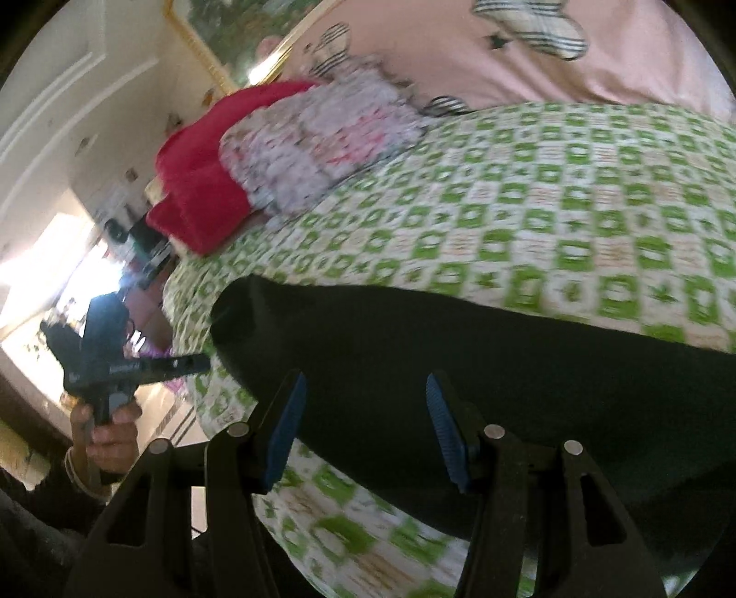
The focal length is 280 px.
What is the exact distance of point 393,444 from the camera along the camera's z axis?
0.161 metres

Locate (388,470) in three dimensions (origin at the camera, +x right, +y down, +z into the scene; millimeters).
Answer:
(14, 103, 152)

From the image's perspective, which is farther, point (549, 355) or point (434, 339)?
point (434, 339)

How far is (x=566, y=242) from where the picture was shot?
8.15 inches

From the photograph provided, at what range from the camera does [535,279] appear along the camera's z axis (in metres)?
0.202

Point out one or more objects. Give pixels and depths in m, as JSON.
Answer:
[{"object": "floral pillow", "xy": [321, 134], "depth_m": 0.509}, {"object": "pants", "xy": [483, 368], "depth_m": 0.163}, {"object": "red pillow", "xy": [202, 193], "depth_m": 0.513}]

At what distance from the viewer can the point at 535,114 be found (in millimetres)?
324

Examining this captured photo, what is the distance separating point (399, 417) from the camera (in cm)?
17.1

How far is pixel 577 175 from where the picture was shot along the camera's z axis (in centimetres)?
24.4

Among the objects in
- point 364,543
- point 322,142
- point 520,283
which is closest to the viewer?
point 364,543

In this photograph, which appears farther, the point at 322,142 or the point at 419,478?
the point at 322,142

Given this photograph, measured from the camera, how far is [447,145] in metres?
0.418

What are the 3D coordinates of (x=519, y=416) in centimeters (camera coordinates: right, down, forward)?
(8.5, 6.3, 13.1)

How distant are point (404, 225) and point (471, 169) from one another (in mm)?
134

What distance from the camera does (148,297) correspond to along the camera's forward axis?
6.718 feet

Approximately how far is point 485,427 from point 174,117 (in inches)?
119.20

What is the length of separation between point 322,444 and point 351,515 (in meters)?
0.059

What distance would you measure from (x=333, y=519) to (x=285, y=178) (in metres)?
0.587
